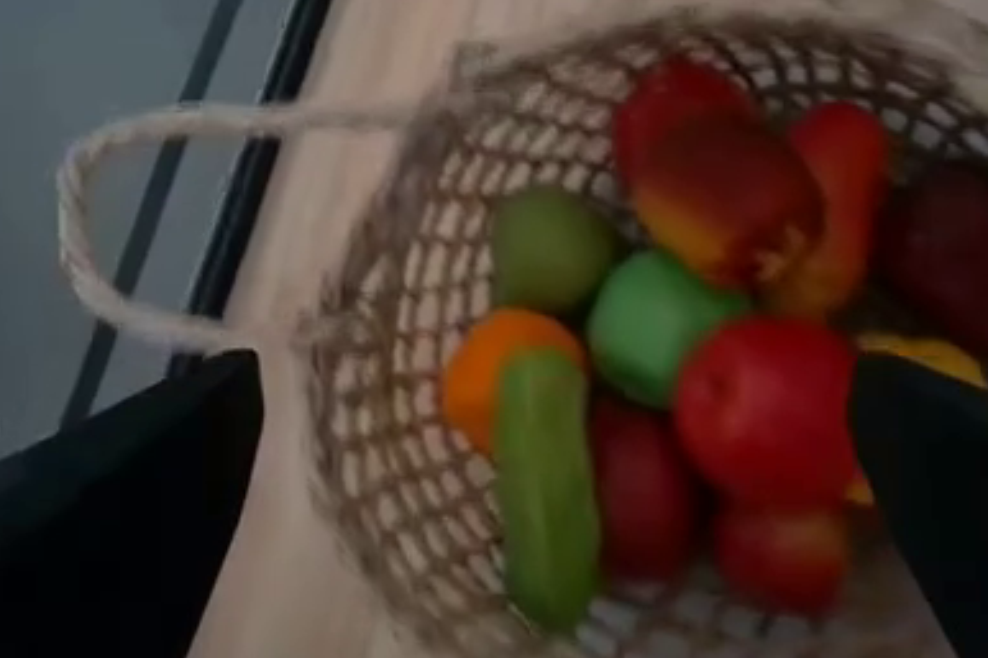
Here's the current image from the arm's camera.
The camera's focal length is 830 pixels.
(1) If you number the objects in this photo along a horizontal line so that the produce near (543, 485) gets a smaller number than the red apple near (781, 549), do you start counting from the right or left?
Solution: Left.
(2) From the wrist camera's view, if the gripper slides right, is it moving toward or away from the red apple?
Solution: Toward.
